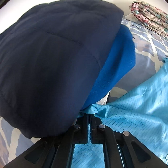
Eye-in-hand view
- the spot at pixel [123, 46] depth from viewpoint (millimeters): 82
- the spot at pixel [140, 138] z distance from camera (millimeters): 94
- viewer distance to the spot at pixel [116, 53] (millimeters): 83
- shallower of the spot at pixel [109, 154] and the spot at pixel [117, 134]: spot at pixel [109, 154]
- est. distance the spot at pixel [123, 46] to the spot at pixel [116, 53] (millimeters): 14
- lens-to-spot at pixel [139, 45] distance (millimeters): 237
